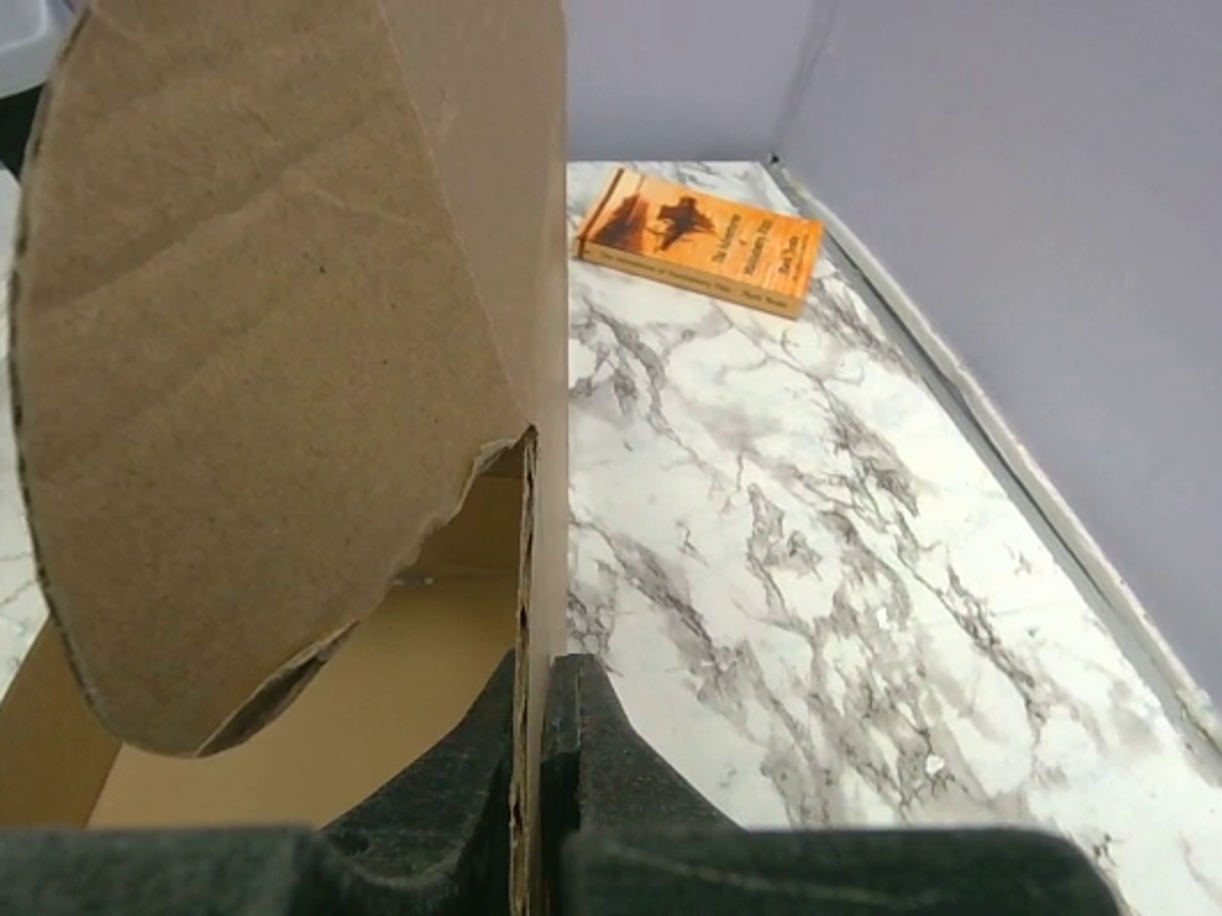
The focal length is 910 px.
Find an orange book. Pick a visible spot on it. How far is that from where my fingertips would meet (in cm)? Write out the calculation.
Where the fingertips would meet: pixel (549, 668), depth ≈ 14.9 cm
Orange book: pixel (666, 231), depth ≈ 68.5 cm
Forward = object depth - fingertip depth = 68.5 - 14.9 = 53.6 cm
Right of the fingertips ≈ 6.4 cm
Down from the fingertips ≈ -26.5 cm
Straight-line distance = √(forward² + right² + down²) = √(53.6² + 6.4² + (-26.5)²) = 60.1 cm
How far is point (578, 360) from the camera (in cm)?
60.1
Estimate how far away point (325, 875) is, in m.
0.034
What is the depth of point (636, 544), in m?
0.501
